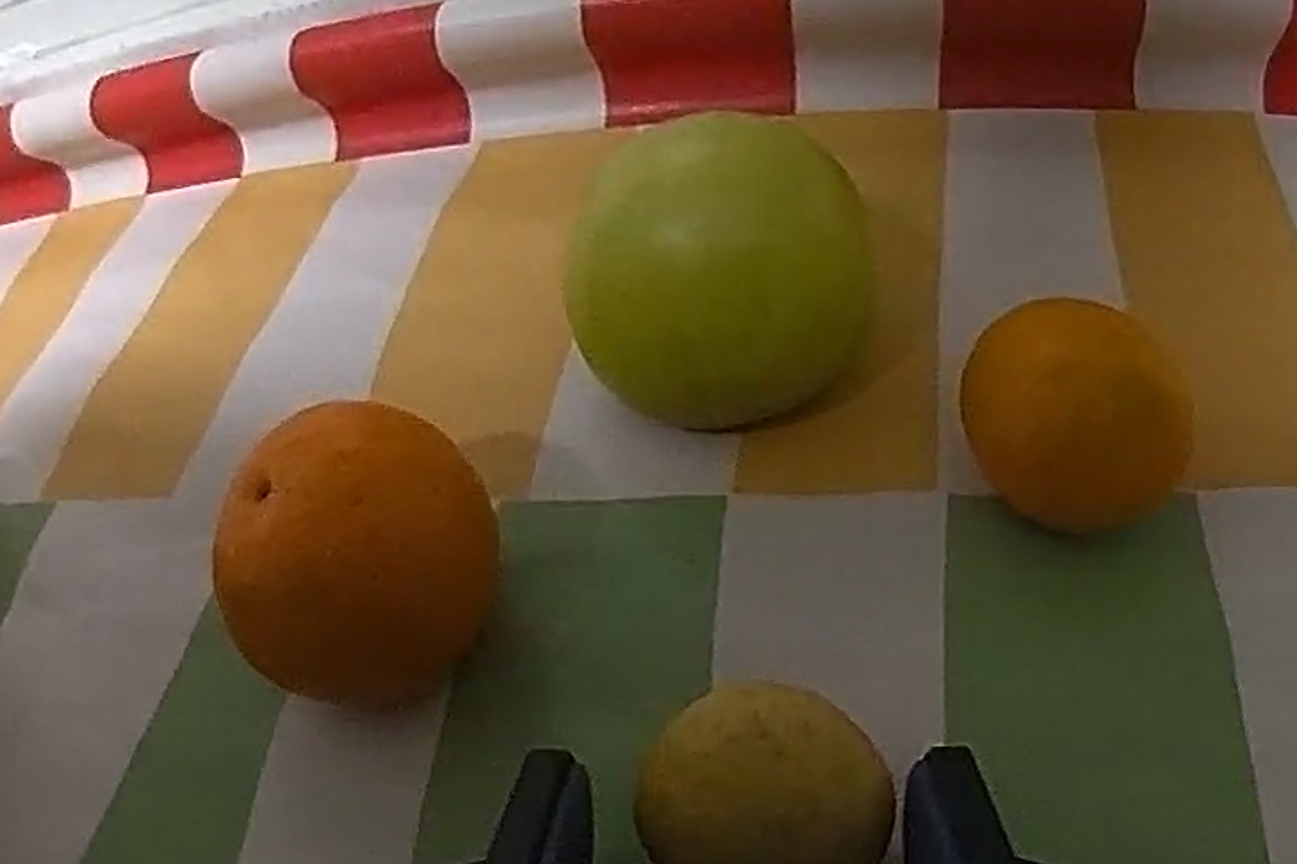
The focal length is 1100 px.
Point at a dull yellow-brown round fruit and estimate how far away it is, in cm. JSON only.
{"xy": [765, 804], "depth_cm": 11.1}
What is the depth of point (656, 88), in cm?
23.2
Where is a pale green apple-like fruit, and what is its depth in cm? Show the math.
Position in the image: (715, 282)
Endpoints: (718, 113), (718, 430)
Apparent span = 430 − 113 = 317 px
Physical span ≈ 4.8 cm
Distance from the camera = focal length × physical span / apparent span = 1100 × 4.8 / 317 = 16.7 cm
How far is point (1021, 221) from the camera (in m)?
0.202
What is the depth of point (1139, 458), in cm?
13.8
